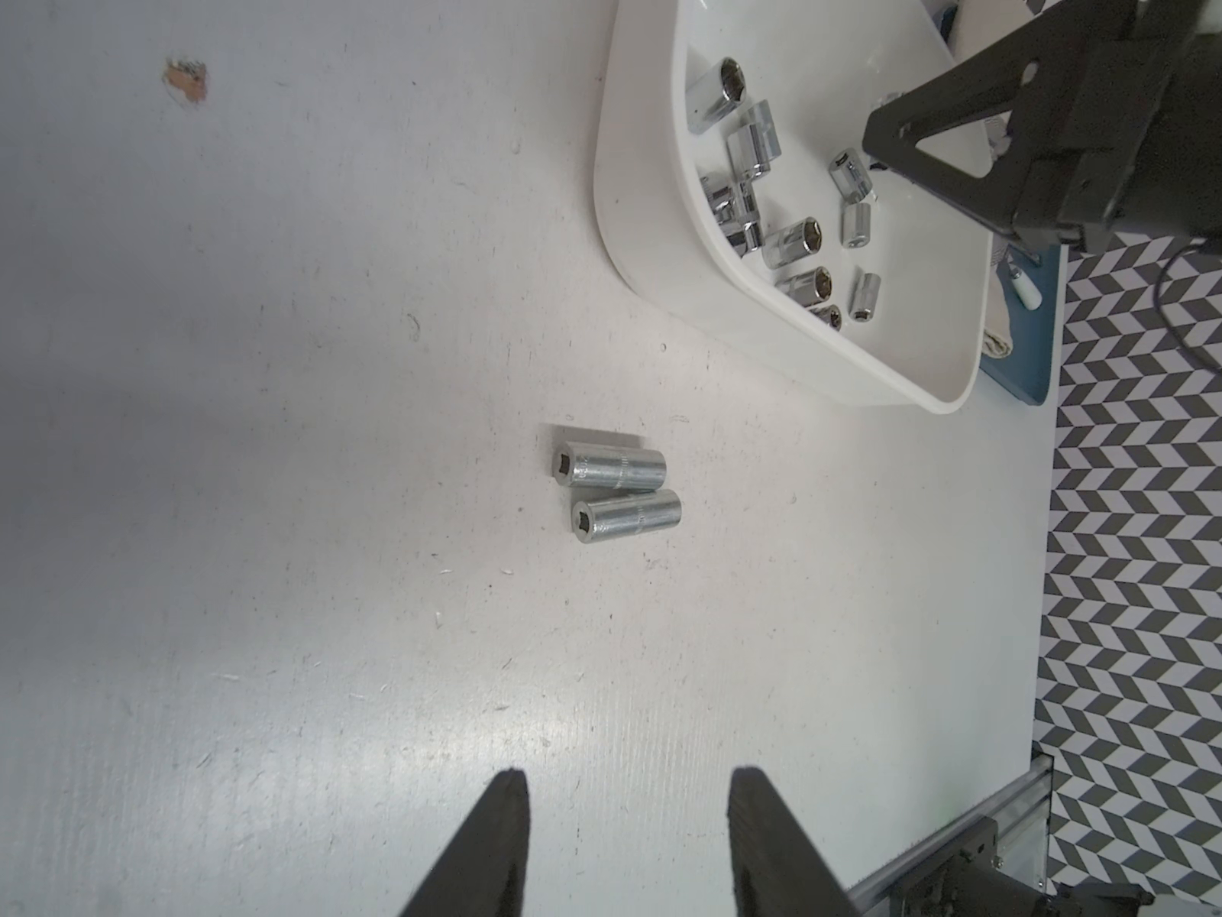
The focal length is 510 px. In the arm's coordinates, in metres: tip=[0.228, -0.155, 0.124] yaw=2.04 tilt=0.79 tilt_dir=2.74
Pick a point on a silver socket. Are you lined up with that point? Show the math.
Silver socket: at (619, 517)
Spot straight below the gripper: (406, 638)
Error right in the image ≈ 0.081 m
Error up in the image ≈ 0.038 m
Image right, in the arm's axes = (cos(yaw), sin(yaw)) = (cos(2.04), sin(2.04)) = (-0.452, 0.892)
Image up, in the arm's axes = (-sin(yaw), cos(yaw)) = (-0.892, -0.452)
Move = error right * image right + error up * image up = 0.081 * (-0.452, 0.892) + 0.038 * (-0.892, -0.452) = (-0.071, 0.055) m
New position = tip + move = (0.228, -0.155) + (-0.071, 0.055) = (0.157, -0.100) m
Length of the move = sqrt((-0.071)^2 + 0.055^2) = 0.090 m
Lined up (within 0.02 m)? 0.090 >= 0.02, so no
